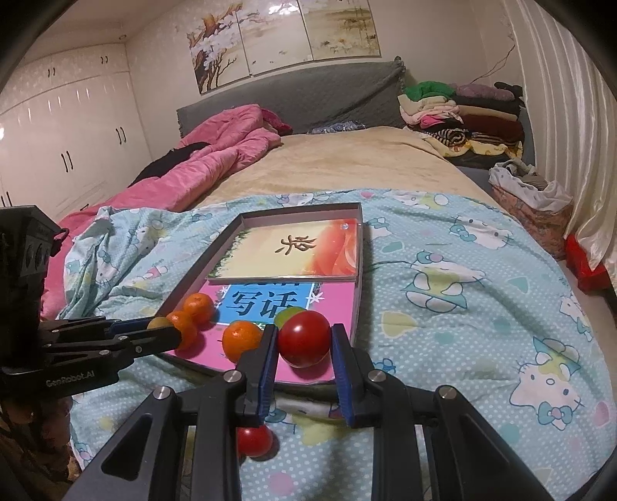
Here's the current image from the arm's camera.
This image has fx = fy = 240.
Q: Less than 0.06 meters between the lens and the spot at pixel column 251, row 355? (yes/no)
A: no
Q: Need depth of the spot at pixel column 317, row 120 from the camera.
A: 1.67 meters
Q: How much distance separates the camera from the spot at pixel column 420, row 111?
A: 1.17 meters
